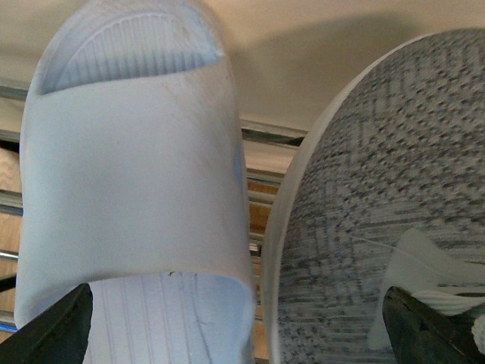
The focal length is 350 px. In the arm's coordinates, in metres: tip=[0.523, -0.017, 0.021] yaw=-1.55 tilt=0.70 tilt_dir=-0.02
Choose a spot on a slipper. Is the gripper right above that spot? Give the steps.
Slipper: pixel (135, 169)
Where the gripper would land: (226, 291)
Error right in the image: about -0.033 m
Error up in the image: about 0.041 m
Image right, in the arm's axes = (cos(yaw), sin(yaw)) = (cos(-1.55), sin(-1.55)) = (0.021, -1.000)
Image up, in the arm's axes = (-sin(yaw), cos(yaw)) = (1.000, 0.021)
Move = error right * image right + error up * image up = -0.033 * (0.021, -1.000) + 0.041 * (1.000, 0.021) = (0.040, 0.034) m
New position = tip + move = (0.523, -0.017) + (0.040, 0.034) = (0.563, 0.017) m
Length of the move = sqrt(0.040^2 + 0.034^2) = 0.052 m
Lined up (within 0.02 m)? 0.052 >= 0.02, so no
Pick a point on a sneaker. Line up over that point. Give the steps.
Sneaker: pixel (360, 230)
Where the gripper would land: (226, 291)
Error right in the image: about 0.038 m
Error up in the image: about 0.020 m
Image right, in the arm's axes = (cos(yaw), sin(yaw)) = (cos(-1.55), sin(-1.55)) = (0.021, -1.000)
Image up, in the arm's axes = (-sin(yaw), cos(yaw)) = (1.000, 0.021)
Move = error right * image right + error up * image up = 0.038 * (0.021, -1.000) + 0.020 * (1.000, 0.021) = (0.021, -0.038) m
New position = tip + move = (0.523, -0.017) + (0.021, -0.038) = (0.544, -0.055) m
Length of the move = sqrt(0.021^2 + (-0.038)^2) = 0.043 m
Lined up to begin with (within 0.02 m)? 0.043 >= 0.02, so no
